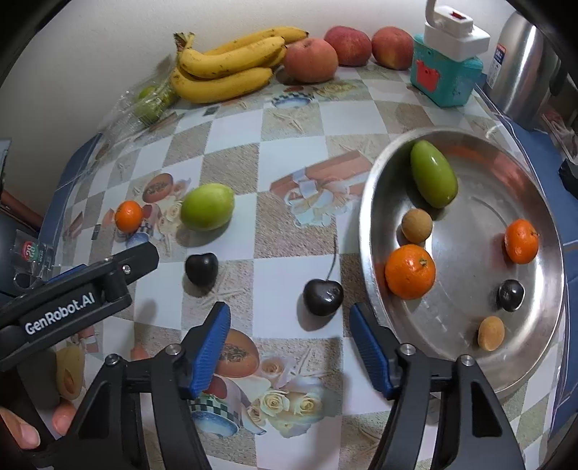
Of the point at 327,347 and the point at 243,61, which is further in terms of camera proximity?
the point at 243,61

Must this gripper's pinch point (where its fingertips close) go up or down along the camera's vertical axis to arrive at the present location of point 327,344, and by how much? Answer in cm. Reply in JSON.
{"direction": "down", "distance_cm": 3.2}

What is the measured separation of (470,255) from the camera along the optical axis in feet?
0.46

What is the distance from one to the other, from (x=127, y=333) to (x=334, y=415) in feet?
0.70

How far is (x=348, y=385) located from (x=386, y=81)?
1.175ft

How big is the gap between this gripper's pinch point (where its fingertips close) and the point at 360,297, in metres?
0.06

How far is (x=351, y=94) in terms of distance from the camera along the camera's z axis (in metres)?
0.22

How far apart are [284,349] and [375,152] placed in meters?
0.19

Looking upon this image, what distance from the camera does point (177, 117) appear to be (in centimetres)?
27.3

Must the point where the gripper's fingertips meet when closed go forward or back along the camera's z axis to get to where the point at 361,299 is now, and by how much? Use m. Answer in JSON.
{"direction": "forward", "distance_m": 0.023}

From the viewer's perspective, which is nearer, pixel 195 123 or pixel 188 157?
pixel 188 157

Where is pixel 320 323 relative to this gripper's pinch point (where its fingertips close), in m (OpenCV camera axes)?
(0.023, 0.017, 0.023)

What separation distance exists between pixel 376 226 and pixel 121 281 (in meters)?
0.15

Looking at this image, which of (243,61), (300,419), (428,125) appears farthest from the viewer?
(243,61)

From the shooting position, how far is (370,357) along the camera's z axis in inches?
3.18

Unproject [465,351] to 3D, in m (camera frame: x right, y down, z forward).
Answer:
(0.140, 0.081, 0.118)

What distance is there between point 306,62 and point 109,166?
0.36m

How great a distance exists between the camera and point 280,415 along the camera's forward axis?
0.13m

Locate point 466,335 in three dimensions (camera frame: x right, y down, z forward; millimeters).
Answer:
(141, 69, 123)

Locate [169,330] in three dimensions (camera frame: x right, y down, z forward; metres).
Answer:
(-0.107, 0.074, 0.170)

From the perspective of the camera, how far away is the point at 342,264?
16.2cm

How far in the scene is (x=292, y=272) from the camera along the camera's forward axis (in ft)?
0.55

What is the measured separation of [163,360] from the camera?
62mm

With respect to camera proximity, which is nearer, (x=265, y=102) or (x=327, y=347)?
(x=327, y=347)

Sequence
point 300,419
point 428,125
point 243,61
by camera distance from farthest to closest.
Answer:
point 243,61, point 428,125, point 300,419

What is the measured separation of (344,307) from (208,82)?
1.090 feet

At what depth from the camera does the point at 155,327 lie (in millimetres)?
174
